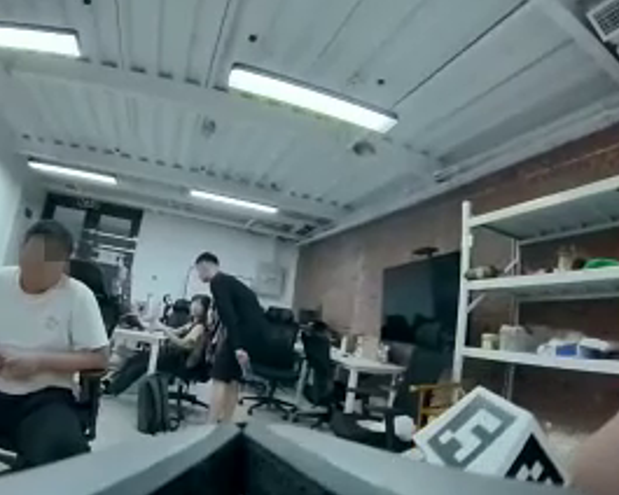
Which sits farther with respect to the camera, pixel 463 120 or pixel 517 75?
pixel 463 120

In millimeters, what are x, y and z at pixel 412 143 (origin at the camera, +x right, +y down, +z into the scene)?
(1046, -1036, 3503)

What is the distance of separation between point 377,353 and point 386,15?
124.02 inches

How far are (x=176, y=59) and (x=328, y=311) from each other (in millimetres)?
4057

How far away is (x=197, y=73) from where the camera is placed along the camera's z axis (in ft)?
8.62

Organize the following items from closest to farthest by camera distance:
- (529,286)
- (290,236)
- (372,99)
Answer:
1. (529,286)
2. (372,99)
3. (290,236)

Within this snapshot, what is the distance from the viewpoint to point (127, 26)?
2072mm

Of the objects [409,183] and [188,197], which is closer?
[409,183]

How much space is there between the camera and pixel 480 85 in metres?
2.50

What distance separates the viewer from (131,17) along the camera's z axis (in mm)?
1989

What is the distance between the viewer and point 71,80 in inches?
91.85

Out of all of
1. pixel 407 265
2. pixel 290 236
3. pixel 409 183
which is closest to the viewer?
pixel 407 265

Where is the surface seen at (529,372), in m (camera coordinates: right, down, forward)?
(1.604, 0.874, 2.346)

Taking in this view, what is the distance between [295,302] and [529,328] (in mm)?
4314

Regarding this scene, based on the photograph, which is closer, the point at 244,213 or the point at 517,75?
the point at 517,75

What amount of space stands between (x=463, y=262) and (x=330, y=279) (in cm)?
324.2

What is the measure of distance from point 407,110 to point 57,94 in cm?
338.2

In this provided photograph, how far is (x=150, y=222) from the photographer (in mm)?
4744

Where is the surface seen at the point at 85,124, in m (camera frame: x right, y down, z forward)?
(-2.564, -1.477, 3.462)

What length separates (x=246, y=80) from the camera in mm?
2142

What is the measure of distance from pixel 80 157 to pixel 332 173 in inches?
132.70

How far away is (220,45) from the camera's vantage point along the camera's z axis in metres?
2.31

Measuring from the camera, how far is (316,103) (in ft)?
7.73
